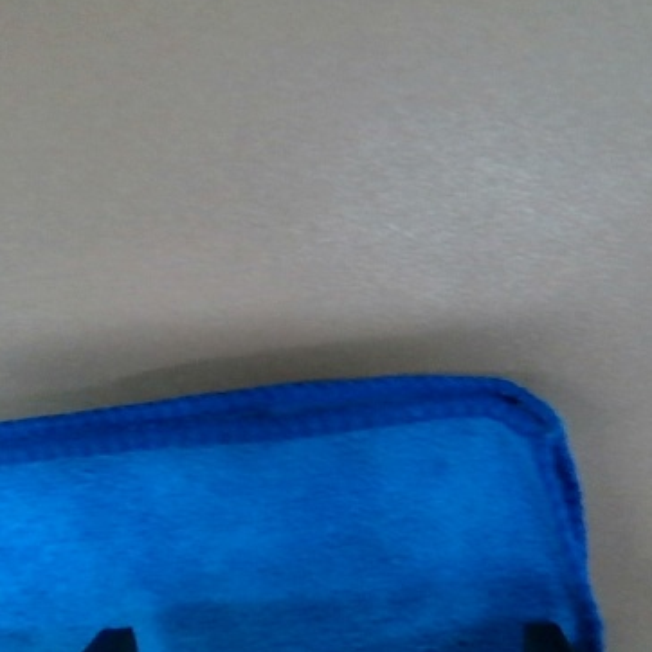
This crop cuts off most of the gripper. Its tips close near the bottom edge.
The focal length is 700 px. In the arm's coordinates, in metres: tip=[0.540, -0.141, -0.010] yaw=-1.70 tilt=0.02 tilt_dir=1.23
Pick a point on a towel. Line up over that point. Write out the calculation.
Towel: pixel (326, 557)
Spot straight below the gripper: (331, 643)
Error right in the image ≈ 0.000 m
Error up in the image ≈ 0.022 m
Image right, in the arm's axes = (cos(yaw), sin(yaw)) = (cos(-1.70), sin(-1.70)) = (-0.129, -0.992)
Image up, in the arm's axes = (-sin(yaw), cos(yaw)) = (0.992, -0.129)
Move = error right · image right + error up · image up = 0.000 · (-0.129, -0.992) + 0.022 · (0.992, -0.129) = (0.022, -0.003) m
New position = tip + move = (0.540, -0.141) + (0.022, -0.003) = (0.562, -0.144) m
Length of the move = √(0.022² + (-0.003)²) = 0.022 m
Lined up already (within 0.02 m)? 0.022 ≥ 0.02, so no
